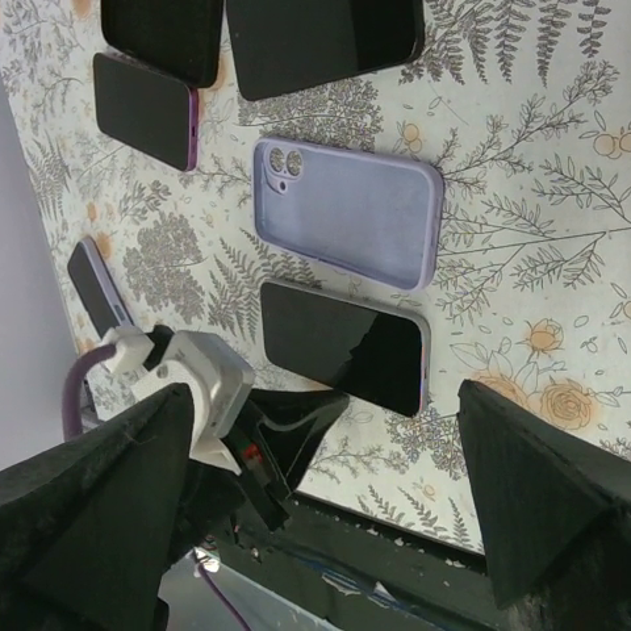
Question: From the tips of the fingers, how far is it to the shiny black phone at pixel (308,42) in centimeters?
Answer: roughly 26.7 cm

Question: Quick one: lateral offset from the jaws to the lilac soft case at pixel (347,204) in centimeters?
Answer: Best guess: 1.3 cm right.

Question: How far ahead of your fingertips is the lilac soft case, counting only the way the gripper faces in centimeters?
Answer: Looks like 20.7 cm.

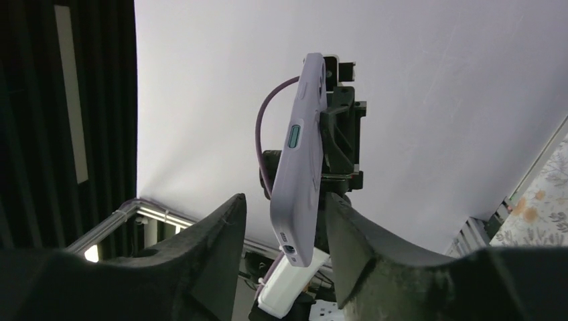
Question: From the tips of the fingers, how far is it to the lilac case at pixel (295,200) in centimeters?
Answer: roughly 0.5 cm

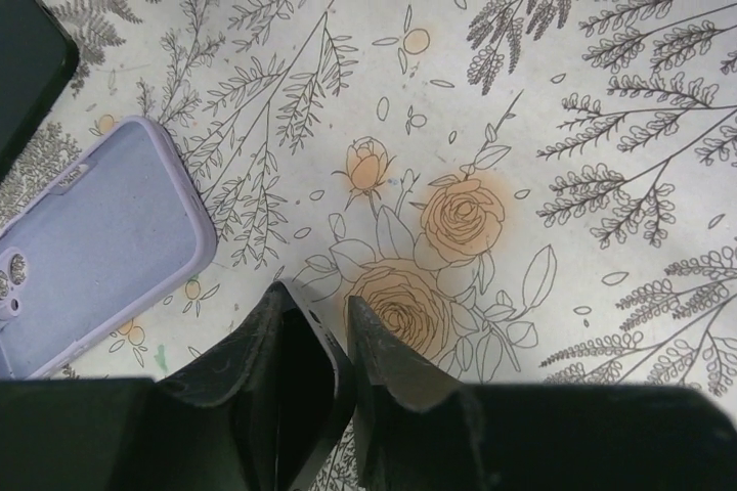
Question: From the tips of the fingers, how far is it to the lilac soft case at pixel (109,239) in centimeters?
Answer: roughly 11.7 cm

